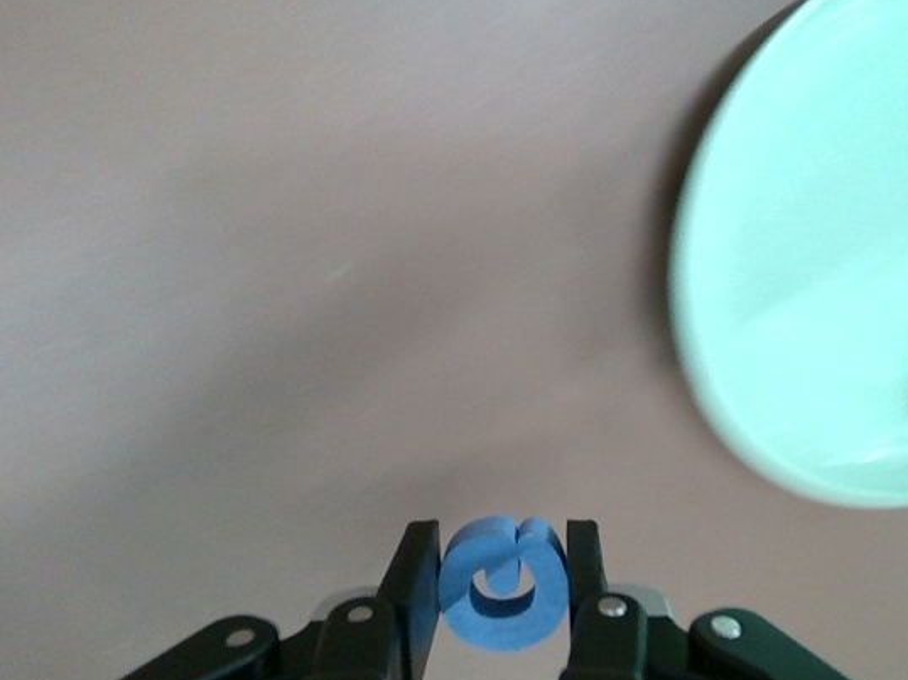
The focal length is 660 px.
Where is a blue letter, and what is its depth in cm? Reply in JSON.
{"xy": [500, 588], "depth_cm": 15.2}
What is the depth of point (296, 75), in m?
0.197
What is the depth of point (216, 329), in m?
0.217
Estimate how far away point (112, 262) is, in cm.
20.6
